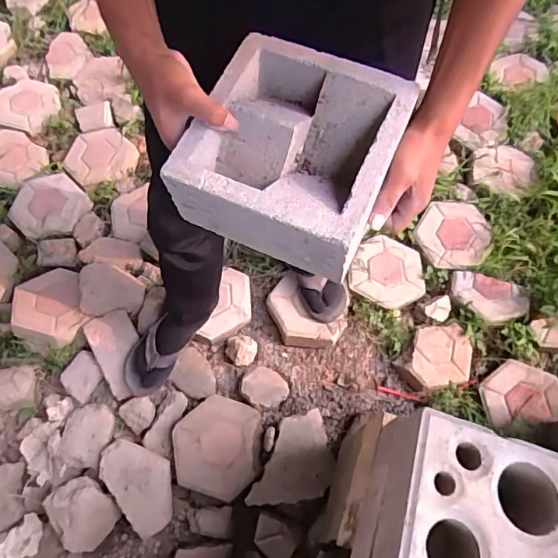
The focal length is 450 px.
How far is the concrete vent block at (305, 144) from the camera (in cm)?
48.6
